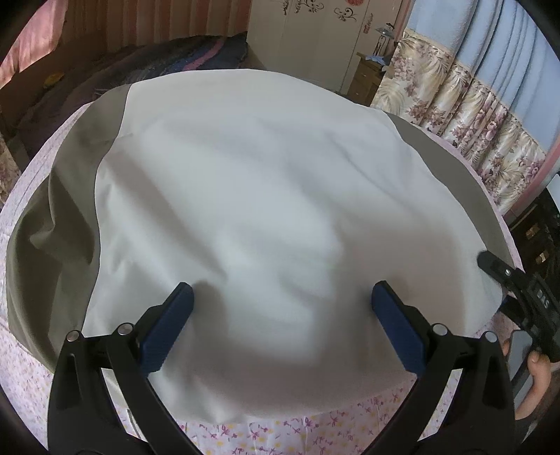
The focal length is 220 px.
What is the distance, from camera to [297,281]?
113 mm

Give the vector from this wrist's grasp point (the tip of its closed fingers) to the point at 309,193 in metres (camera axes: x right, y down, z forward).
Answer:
(0.020, -0.056, 0.016)

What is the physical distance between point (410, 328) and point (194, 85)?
25.0 centimetres

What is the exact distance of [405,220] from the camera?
0.152 m

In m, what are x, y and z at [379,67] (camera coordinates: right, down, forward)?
(0.749, -1.179, 1.181)

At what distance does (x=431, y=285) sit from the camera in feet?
0.411

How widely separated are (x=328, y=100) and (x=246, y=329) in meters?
0.225

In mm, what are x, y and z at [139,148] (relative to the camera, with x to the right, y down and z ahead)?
(-125, -68, 154)

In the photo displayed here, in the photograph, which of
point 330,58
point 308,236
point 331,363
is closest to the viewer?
point 331,363

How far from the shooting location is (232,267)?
0.373 ft

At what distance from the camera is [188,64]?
98.7cm

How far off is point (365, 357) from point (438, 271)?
93mm

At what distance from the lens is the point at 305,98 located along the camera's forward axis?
19.6cm

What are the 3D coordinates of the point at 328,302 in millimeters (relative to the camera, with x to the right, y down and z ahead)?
(25, 42, 109)

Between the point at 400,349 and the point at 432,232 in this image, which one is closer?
the point at 400,349

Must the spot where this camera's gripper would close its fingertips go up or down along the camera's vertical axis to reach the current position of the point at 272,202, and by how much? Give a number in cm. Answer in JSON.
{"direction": "up", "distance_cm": 4.9}

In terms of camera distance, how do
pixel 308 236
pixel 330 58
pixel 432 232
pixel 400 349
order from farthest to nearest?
pixel 330 58
pixel 432 232
pixel 308 236
pixel 400 349

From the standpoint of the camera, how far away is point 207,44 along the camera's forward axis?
1.476 meters

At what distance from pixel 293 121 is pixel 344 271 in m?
0.144

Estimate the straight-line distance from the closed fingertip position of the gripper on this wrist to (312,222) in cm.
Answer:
4.1

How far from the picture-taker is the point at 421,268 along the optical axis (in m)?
0.132

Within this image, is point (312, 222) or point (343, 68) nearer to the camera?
point (312, 222)

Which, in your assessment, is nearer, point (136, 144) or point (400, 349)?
point (400, 349)

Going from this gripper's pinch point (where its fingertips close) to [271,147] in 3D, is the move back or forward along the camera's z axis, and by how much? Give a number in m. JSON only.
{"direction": "forward", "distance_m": 0.037}

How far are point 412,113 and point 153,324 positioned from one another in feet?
1.940

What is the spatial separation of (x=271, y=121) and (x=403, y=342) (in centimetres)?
19.3

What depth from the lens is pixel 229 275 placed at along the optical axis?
111 mm
